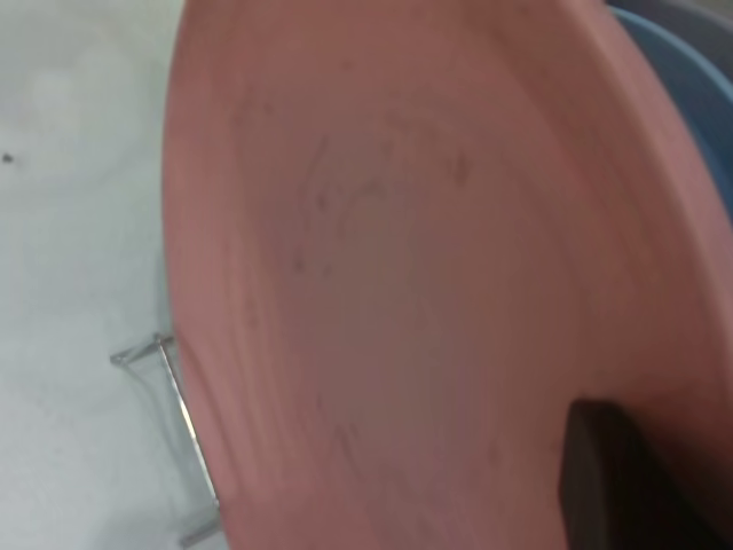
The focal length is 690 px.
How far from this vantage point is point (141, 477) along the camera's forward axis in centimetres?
31.0

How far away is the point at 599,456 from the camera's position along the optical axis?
0.342ft

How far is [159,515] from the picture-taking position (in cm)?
30.8

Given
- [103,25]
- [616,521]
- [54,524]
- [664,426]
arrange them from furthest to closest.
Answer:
[103,25] → [54,524] → [664,426] → [616,521]

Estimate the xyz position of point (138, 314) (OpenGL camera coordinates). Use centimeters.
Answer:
(-10.5, -1.6, -33.1)

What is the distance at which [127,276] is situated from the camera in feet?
1.099

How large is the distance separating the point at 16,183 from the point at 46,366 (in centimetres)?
8.8

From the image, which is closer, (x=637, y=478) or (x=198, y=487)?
(x=637, y=478)

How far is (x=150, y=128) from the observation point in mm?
362

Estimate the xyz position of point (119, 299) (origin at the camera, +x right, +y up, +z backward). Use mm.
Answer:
(-114, -9, -330)

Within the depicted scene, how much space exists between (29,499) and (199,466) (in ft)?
0.230

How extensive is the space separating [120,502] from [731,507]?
0.861ft

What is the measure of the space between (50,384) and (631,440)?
268 millimetres

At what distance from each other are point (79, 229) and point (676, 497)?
30.2cm

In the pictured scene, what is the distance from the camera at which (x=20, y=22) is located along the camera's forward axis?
0.355 meters

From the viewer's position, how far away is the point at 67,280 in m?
0.324

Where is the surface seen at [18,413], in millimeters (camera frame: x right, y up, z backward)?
(-146, -57, -301)

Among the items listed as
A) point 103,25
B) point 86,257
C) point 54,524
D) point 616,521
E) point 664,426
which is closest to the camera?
point 616,521

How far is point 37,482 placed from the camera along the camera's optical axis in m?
0.295

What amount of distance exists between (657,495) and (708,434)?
1.9cm

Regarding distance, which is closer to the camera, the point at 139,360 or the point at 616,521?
the point at 616,521

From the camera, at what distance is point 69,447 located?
303mm
